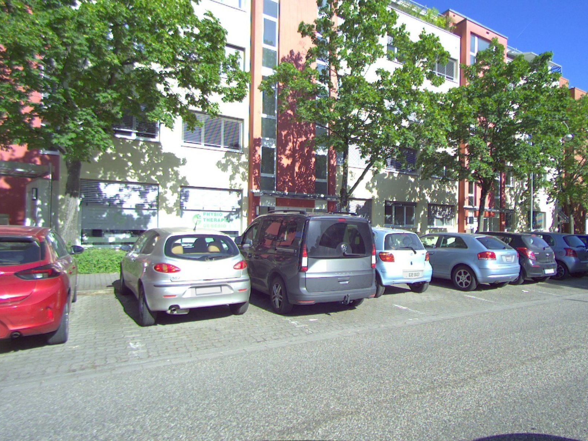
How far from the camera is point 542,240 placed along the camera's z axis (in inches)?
422

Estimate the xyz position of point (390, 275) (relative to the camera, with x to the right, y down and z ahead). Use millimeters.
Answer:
(2116, 1165, 7867)

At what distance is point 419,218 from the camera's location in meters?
24.0

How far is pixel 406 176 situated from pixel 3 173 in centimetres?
2222

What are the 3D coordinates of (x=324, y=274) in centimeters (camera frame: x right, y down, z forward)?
(53, 90, 627)

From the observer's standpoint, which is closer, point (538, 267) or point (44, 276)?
point (44, 276)

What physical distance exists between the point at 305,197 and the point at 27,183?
41.8ft

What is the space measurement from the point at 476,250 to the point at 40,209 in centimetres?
1640

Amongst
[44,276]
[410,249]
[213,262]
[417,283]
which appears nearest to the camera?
[44,276]

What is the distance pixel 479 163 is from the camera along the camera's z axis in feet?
54.9

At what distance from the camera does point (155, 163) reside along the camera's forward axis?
16.0m

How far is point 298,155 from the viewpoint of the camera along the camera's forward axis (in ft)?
62.1

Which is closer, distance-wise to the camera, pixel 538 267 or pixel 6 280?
pixel 6 280

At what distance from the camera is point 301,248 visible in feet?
19.8

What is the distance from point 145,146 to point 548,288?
1537 cm

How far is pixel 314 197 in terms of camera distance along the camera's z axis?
19656 mm

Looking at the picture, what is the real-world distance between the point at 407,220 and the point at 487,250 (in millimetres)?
15181

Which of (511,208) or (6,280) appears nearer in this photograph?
(6,280)

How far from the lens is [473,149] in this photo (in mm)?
20317

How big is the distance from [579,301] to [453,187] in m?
19.2

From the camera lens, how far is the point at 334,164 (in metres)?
20.5

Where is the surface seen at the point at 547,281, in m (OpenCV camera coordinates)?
(7.58, 1.74, 10.56)

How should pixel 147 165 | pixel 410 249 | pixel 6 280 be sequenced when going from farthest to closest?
pixel 147 165 → pixel 410 249 → pixel 6 280
